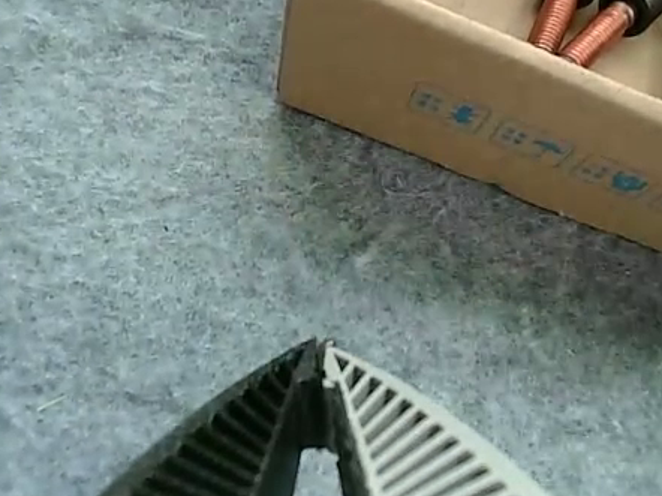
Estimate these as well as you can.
* **nearer of point x=490, y=474 and point x=390, y=108:** Point x=490, y=474
* **camera-to-point x=557, y=438 distance:** 6.5 in
* **point x=412, y=146 depth estimate:** 7.2 in
* **point x=39, y=170 z distance from camera:** 6.7 in
* **estimated 3D distance, point x=390, y=108 to point x=557, y=438:** 3.6 in
* **point x=152, y=110 range from camera:** 7.2 in
* **point x=427, y=147 depth:** 7.1 in
